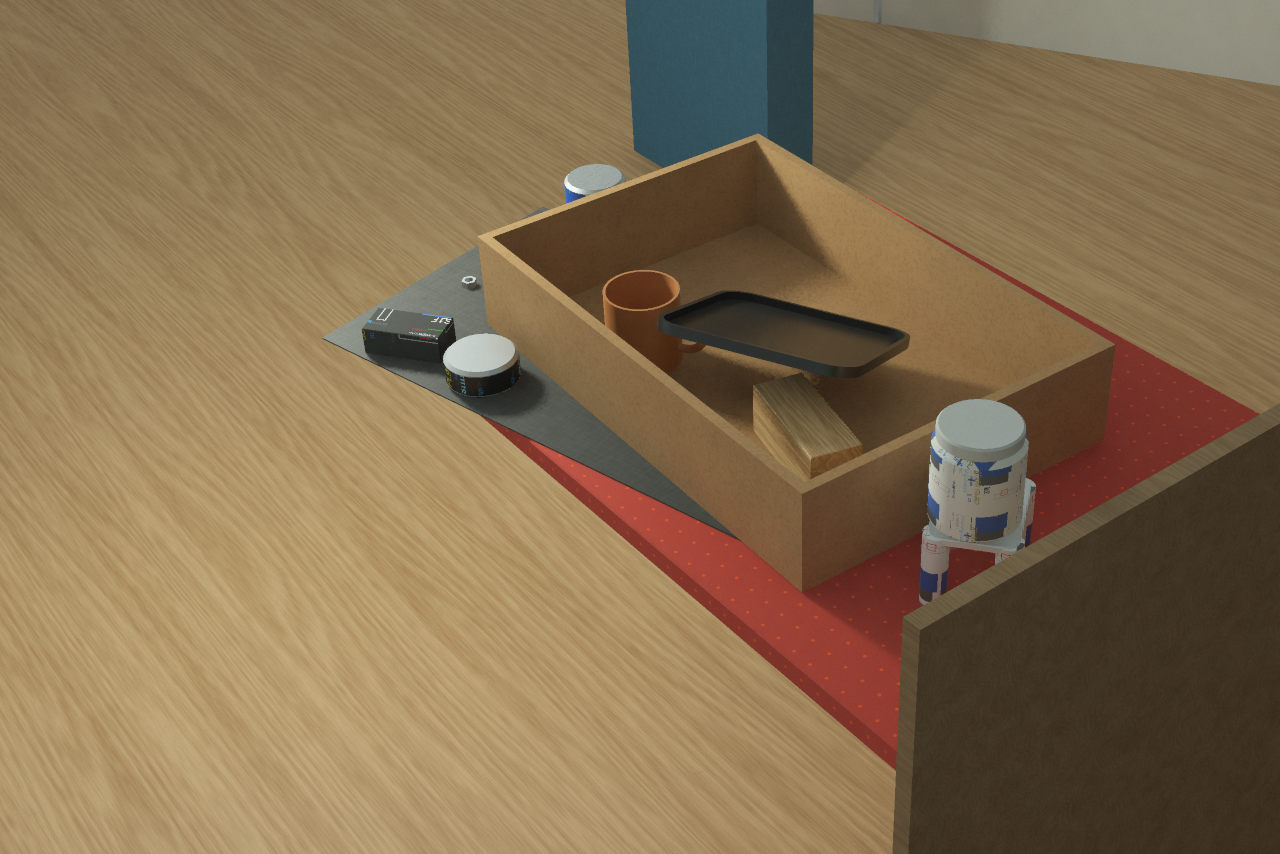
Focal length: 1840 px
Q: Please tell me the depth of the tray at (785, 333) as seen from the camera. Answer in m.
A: Roughly 1.97 m
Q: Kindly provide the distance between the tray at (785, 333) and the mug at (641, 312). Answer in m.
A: Roughly 0.16 m
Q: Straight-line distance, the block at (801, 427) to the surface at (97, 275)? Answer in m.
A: Roughly 2.55 m
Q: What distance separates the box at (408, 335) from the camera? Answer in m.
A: Roughly 2.10 m
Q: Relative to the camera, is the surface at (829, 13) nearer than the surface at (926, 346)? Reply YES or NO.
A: NO
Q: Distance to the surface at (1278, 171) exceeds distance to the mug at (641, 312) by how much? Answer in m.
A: Roughly 2.11 m
